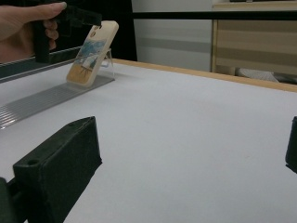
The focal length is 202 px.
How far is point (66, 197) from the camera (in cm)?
6.7
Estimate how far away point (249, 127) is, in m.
0.285
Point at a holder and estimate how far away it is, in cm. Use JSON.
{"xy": [37, 99], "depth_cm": 39.5}
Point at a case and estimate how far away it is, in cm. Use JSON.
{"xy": [93, 53], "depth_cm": 44.1}
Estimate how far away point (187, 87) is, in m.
0.423
